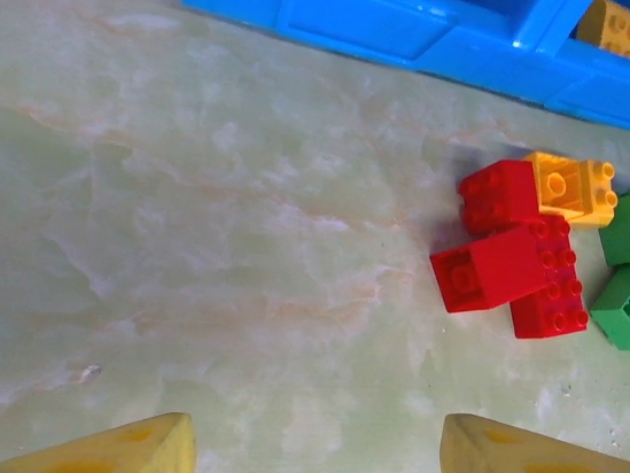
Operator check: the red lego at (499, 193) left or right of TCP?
right
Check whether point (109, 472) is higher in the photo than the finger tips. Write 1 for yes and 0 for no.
0
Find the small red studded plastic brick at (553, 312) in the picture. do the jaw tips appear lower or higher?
lower
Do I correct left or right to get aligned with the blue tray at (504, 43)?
right
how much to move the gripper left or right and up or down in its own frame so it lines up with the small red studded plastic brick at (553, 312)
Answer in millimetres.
right by 120 and down by 60
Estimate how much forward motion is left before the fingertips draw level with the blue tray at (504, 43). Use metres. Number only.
0.156
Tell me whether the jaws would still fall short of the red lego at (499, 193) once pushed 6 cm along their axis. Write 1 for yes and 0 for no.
1
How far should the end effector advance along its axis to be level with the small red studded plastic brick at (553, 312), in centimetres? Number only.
12.3
